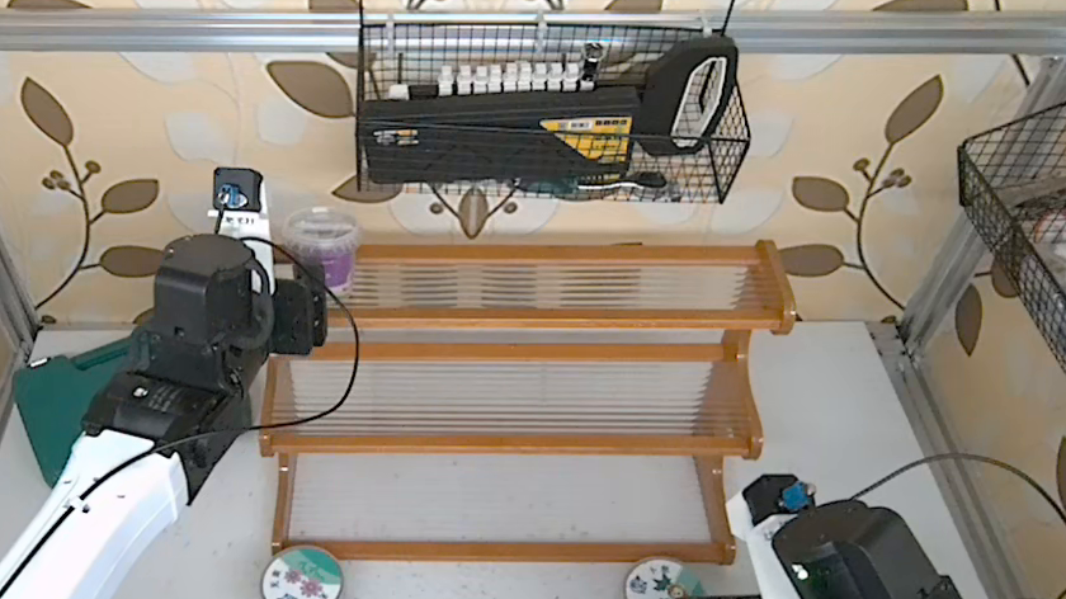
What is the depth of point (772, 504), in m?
0.622
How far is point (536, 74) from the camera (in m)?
0.843
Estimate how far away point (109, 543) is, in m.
0.509
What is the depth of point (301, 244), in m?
0.813
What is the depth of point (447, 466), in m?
1.099
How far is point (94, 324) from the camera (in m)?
1.264
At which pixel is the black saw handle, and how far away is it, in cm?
(675, 62), 84.1 cm
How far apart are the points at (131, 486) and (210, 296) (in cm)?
13.2
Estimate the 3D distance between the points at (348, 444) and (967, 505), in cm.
72.5
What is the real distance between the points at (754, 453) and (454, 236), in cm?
45.6
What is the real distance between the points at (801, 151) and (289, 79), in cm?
57.6
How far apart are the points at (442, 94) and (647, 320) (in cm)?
27.7
